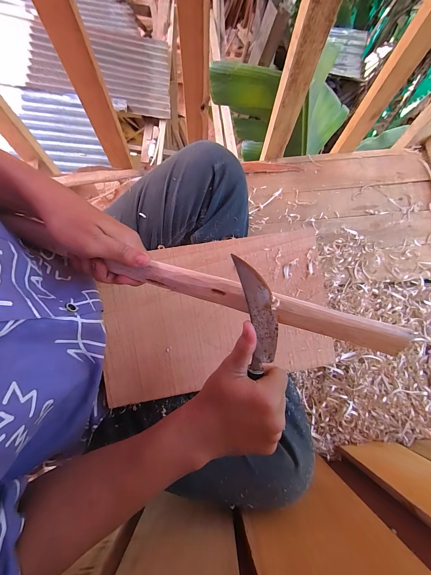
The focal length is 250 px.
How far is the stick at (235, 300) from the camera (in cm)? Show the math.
Opposite edges: (110, 262), (401, 350)
Physical span ≈ 28.3 cm
Span in the image = √((401 − 110)² + (350 − 262)²) = 304 px
Distance = focal length × physical span / span in the image = 250 × 28.3 / 304 = 23.3 cm
